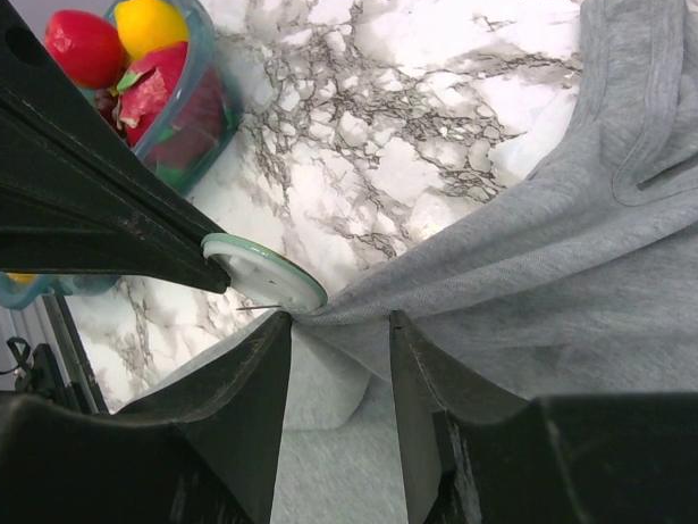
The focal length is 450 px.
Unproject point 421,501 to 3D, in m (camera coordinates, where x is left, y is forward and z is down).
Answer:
(-0.013, 0.079, 0.043)

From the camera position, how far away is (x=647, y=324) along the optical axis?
0.204 meters

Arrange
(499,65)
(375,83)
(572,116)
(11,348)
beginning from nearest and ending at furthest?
(572,116) → (499,65) → (375,83) → (11,348)

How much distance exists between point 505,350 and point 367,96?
0.241m

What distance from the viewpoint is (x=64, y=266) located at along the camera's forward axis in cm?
14.6

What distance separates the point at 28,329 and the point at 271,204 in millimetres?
440

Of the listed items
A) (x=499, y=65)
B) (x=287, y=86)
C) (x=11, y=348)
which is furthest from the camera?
(x=11, y=348)

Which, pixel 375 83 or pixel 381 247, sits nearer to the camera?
pixel 381 247

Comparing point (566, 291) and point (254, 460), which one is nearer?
point (254, 460)

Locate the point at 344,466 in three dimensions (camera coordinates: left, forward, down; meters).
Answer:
(0.003, 0.290, 0.134)

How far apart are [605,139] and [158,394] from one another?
0.229 meters

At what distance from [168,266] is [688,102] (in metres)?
0.261

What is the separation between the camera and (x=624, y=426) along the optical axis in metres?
0.032

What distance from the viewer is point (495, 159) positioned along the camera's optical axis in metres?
0.291

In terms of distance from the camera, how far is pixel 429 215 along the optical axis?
30.8 cm

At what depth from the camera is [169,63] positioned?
1.329 feet

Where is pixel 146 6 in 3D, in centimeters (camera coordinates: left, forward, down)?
(19.8, 43.5, -25.0)

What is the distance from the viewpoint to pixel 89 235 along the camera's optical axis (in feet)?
0.437

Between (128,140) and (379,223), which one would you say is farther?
(128,140)

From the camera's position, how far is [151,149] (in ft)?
1.319

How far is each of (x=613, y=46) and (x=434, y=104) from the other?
119mm

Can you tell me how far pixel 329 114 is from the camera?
1.278 ft

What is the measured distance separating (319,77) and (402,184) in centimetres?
15.5
